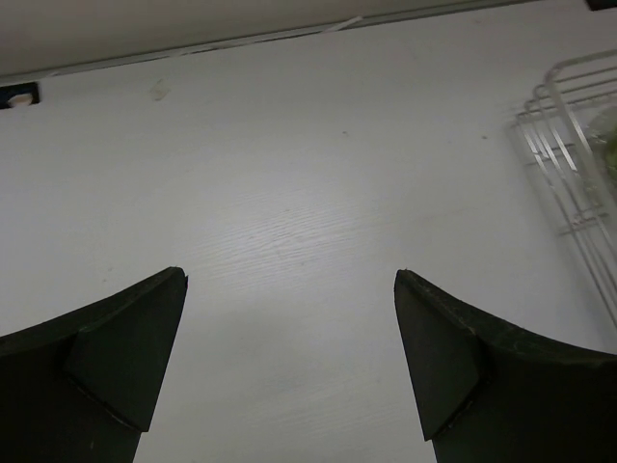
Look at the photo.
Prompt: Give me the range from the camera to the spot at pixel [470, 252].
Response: Approx. 50.3 cm

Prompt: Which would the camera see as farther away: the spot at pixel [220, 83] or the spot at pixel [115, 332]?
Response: The spot at pixel [220, 83]

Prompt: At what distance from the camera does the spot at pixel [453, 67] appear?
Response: Approx. 57.1 cm

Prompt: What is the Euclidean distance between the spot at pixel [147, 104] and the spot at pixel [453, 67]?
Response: Approx. 45.2 cm

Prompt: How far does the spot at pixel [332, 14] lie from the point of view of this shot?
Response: Approx. 56.9 cm

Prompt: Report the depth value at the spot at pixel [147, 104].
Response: Approx. 51.2 cm

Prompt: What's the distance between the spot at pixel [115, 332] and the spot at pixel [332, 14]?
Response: Approx. 60.0 cm

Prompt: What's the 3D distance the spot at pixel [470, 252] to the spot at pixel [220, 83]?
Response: Approx. 41.4 cm

